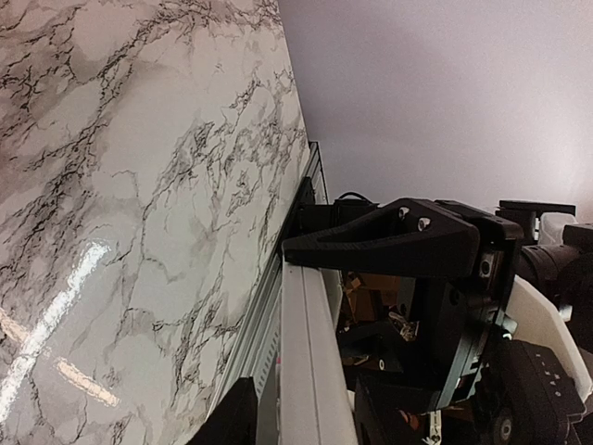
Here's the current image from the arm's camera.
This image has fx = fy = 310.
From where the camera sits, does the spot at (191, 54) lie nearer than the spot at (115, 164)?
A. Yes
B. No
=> B
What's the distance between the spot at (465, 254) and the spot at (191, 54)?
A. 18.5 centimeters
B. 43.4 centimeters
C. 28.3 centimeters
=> C
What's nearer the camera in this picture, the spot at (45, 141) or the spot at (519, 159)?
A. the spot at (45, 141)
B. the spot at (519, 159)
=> A
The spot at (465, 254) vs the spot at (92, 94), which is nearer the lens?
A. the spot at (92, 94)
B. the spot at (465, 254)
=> B
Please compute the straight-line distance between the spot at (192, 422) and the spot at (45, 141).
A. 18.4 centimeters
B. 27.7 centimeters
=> B
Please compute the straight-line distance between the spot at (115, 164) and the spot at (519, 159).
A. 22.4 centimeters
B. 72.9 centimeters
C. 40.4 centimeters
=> B
